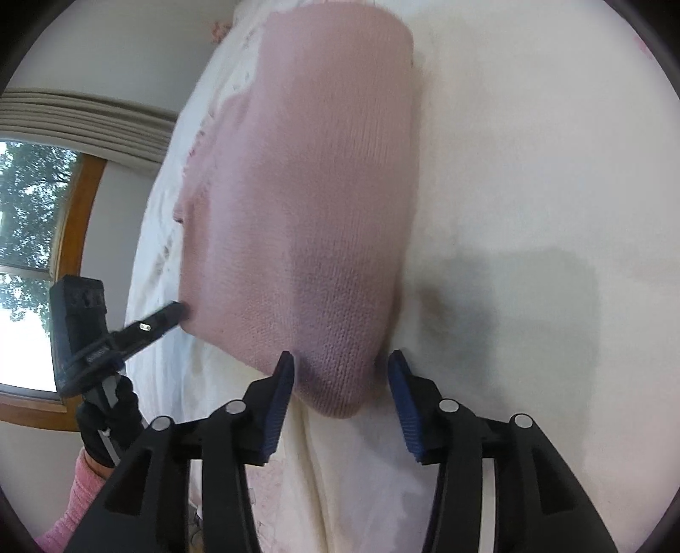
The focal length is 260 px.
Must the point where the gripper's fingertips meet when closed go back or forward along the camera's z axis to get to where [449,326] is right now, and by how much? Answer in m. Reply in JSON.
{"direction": "back", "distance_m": 0.021}

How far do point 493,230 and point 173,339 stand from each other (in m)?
0.411

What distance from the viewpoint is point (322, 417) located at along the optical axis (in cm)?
14.4

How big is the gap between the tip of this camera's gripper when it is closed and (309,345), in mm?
19

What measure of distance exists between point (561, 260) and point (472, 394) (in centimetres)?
6.8

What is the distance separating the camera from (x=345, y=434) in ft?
0.435

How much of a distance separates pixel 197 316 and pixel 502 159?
253mm

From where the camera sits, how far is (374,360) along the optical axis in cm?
12.7

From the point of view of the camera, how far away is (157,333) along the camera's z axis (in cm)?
19.6

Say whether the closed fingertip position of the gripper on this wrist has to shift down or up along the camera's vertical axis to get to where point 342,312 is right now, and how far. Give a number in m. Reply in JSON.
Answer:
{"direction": "up", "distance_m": 0.026}

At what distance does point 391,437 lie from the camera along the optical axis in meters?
0.116

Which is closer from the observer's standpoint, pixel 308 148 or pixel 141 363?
pixel 308 148

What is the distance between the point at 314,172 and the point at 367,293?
0.236ft

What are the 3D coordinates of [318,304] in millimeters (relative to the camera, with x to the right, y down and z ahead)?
(-11, 7, 128)

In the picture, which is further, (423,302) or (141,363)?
(141,363)

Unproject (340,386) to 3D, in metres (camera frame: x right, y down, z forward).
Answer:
(0.000, 0.048, 0.123)

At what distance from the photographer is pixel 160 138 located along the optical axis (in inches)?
34.51

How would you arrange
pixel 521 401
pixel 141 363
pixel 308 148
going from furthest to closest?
pixel 141 363
pixel 308 148
pixel 521 401

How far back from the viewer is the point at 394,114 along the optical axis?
0.396 feet

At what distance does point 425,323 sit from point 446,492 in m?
0.080

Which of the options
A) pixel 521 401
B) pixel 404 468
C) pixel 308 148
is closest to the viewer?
pixel 521 401

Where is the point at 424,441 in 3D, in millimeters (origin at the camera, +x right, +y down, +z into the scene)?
(26, 46, 67)

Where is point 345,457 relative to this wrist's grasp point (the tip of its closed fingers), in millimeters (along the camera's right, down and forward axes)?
(2, 61, 0)

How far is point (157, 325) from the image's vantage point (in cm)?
19.7

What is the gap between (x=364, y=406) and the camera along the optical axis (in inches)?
5.07

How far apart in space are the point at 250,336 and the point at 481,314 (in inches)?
5.36
